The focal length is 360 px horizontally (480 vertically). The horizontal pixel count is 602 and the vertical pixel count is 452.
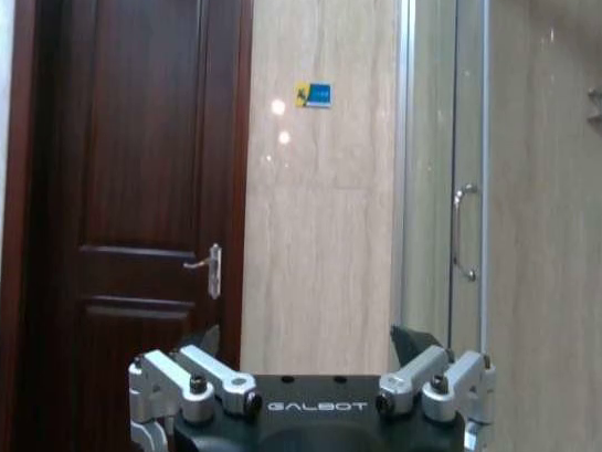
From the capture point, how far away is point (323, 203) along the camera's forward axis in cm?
122.8

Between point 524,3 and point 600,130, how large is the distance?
1.368ft

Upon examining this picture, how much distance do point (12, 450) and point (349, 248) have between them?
121.7cm

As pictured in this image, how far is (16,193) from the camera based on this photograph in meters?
1.159

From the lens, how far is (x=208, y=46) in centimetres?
132.0

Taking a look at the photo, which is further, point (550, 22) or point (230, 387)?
point (550, 22)

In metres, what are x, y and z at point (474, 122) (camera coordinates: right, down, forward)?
(0.372, -0.168, 0.784)

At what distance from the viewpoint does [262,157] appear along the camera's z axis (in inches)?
48.21

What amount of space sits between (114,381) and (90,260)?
0.338 meters

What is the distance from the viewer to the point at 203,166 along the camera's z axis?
1307mm

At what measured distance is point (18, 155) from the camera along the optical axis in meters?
1.163

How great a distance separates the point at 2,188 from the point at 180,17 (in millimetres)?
760

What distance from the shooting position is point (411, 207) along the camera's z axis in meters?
1.207

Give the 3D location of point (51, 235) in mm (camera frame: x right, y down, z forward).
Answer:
(-905, 27, 1265)

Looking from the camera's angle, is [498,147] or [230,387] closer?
[230,387]

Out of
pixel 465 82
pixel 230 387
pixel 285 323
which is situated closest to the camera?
pixel 230 387

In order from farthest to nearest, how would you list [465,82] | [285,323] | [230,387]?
[285,323], [465,82], [230,387]

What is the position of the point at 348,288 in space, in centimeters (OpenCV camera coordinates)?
(15.8, 15.8, 122.0)

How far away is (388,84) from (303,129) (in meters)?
0.319

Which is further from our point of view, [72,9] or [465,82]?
[72,9]

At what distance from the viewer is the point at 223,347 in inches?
45.58

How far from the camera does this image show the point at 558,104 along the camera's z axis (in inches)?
49.73

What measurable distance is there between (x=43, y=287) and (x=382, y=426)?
1475mm
